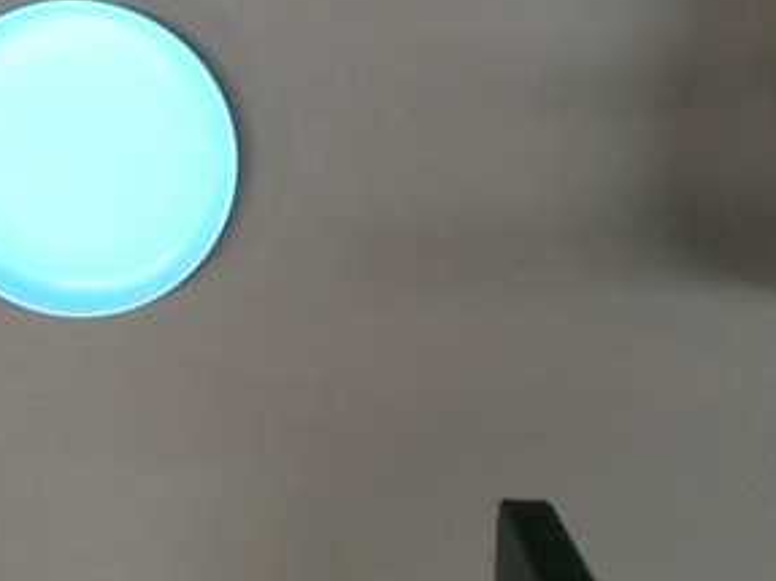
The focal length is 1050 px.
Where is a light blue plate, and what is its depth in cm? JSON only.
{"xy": [77, 139], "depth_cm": 61.9}
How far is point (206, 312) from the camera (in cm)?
64.0
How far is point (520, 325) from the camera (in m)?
0.638
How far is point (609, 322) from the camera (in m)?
0.637
